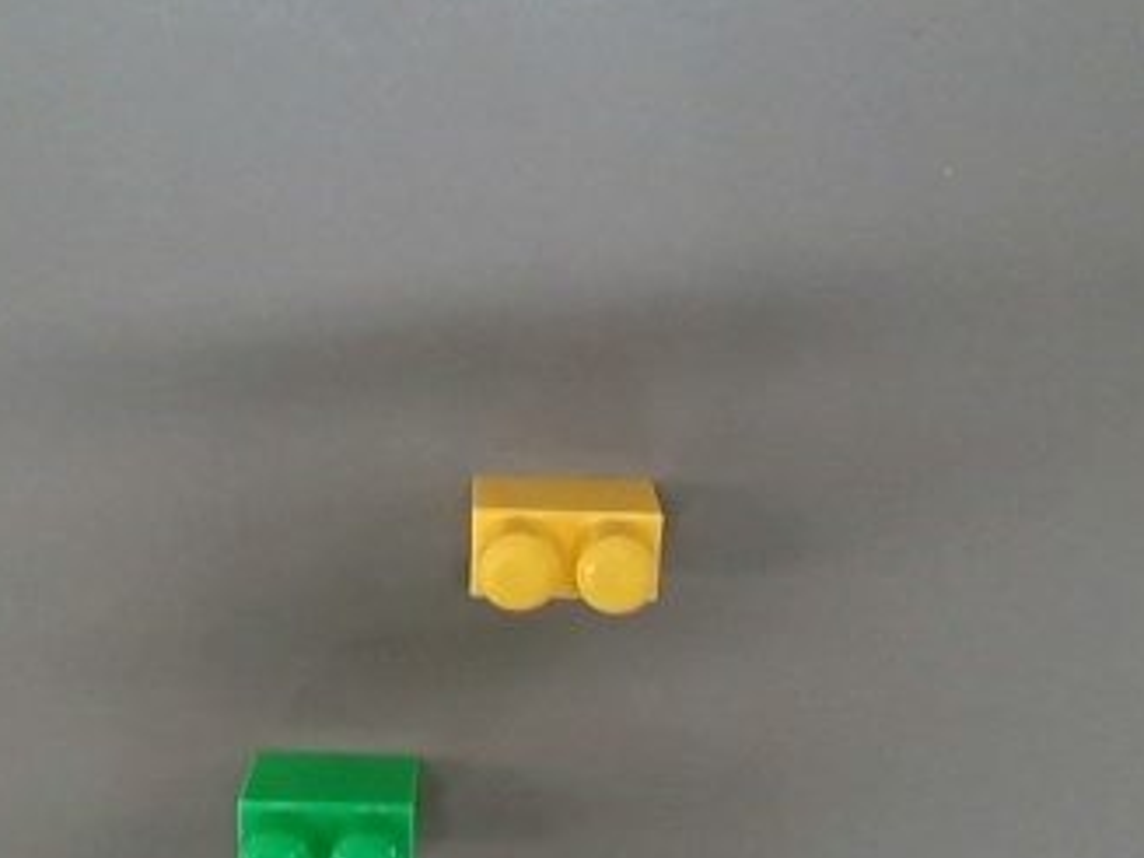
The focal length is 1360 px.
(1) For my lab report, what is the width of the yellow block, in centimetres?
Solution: 6.0
